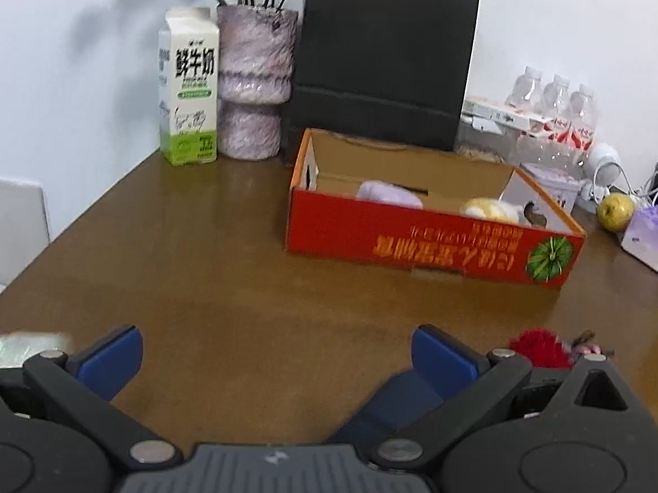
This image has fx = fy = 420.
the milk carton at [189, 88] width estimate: 86 millimetres.
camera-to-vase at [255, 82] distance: 592 millimetres.
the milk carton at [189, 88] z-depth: 572 millimetres.
